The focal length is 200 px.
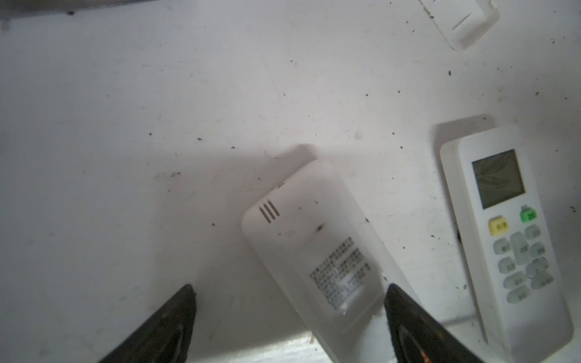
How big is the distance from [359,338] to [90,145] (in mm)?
150

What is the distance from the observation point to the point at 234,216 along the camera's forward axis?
10.4 centimetres

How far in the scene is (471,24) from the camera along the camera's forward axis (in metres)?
0.144

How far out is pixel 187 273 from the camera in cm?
9.8

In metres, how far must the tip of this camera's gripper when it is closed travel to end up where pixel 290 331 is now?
0.028

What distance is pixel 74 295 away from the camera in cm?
8.7

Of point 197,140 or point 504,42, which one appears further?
point 504,42

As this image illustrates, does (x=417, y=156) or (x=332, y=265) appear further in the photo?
(x=417, y=156)

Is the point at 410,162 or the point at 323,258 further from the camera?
the point at 410,162

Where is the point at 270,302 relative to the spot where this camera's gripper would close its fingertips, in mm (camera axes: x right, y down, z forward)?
(-9, 10, 11)

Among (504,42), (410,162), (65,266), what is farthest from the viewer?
(504,42)

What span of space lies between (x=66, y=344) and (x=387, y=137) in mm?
181

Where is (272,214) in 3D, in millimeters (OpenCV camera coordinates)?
(-7, 16, 92)

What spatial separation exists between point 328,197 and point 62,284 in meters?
0.120

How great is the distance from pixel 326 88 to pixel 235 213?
83mm

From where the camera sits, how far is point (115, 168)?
9.4cm

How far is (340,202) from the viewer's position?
0.326 feet

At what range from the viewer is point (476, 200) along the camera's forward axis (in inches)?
4.64

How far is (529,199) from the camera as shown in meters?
0.127

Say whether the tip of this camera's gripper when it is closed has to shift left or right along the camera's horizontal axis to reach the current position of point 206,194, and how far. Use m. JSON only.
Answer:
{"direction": "left", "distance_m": 0.040}

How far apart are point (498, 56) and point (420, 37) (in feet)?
0.227

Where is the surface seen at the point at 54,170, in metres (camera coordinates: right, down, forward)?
(-0.102, -0.002, 0.089)

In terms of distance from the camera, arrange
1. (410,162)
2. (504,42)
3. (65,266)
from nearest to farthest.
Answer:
1. (65,266)
2. (410,162)
3. (504,42)

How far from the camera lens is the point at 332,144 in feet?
0.381

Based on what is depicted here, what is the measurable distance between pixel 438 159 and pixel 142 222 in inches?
6.74

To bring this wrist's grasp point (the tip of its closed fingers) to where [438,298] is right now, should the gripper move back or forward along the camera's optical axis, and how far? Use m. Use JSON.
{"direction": "forward", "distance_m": 0.031}

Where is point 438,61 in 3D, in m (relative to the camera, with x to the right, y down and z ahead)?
(0.101, -0.073, 0.138)
